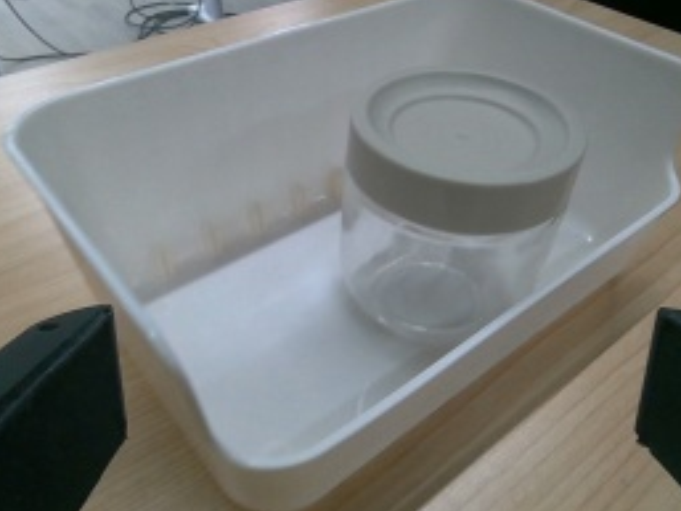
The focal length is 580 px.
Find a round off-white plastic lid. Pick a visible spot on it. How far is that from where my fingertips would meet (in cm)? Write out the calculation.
Where the fingertips would meet: at (380, 332), depth ≈ 11.4 cm
Round off-white plastic lid: at (465, 144), depth ≈ 19.3 cm
Ahead = object depth - fingertip depth = 19.3 - 11.4 = 7.9 cm
Right of the fingertips ≈ 3.5 cm
Down from the fingertips ≈ -5.8 cm
Straight-line distance = √(ahead² + right² + down²) = √(7.9² + 3.5² + (-5.8)²) = 10.4 cm
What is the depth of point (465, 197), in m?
0.17
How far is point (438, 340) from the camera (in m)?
0.22
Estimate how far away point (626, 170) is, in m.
0.26
